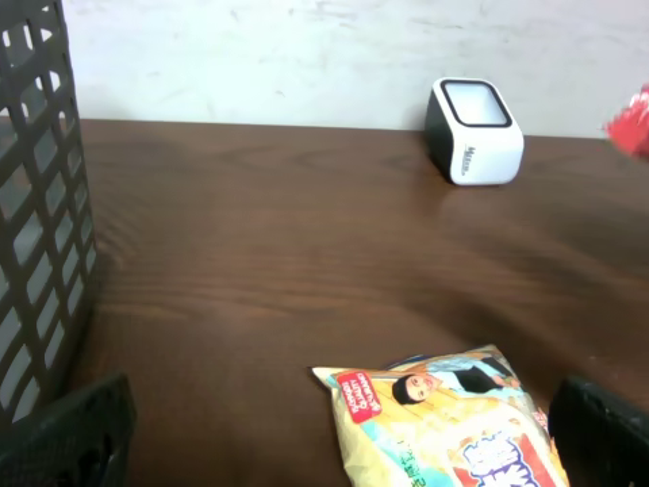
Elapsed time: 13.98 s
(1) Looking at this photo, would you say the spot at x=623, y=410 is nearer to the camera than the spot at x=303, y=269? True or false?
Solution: true
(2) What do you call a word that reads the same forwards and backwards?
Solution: A palindrome
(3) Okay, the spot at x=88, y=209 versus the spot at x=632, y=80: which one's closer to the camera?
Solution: The spot at x=88, y=209 is closest.
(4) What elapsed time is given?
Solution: 13.98 s
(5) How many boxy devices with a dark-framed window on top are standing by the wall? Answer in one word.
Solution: One
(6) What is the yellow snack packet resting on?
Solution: The yellow snack packet is resting on a brown wooden surface.
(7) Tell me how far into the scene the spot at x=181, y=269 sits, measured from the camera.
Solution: Somewhere near 35.8 cm.
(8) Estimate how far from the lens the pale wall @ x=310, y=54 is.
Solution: About 54.4 cm.
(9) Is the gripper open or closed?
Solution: The gripper is open.
